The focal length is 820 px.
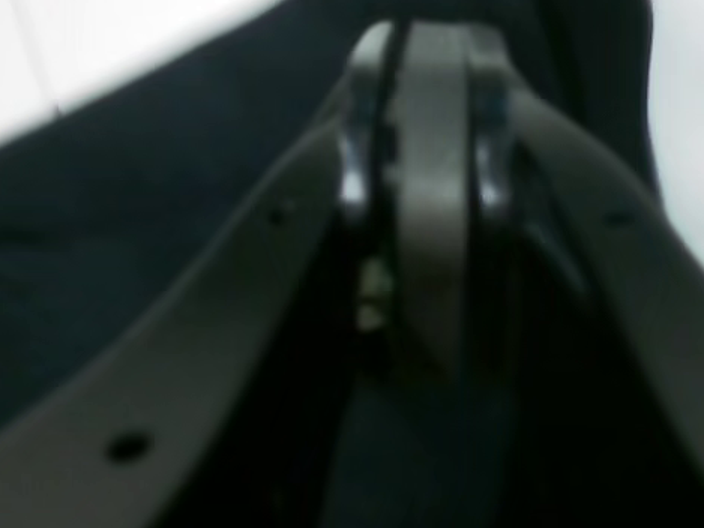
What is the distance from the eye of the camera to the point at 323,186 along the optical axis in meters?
0.091

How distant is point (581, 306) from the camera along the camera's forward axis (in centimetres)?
7.8

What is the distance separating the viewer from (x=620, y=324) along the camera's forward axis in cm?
7.1

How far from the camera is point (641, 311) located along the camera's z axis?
72 mm

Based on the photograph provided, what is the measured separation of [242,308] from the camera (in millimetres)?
76

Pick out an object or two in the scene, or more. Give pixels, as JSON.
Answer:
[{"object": "T-shirt", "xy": [140, 146]}]

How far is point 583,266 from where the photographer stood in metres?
0.080

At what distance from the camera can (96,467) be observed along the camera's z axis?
0.061m
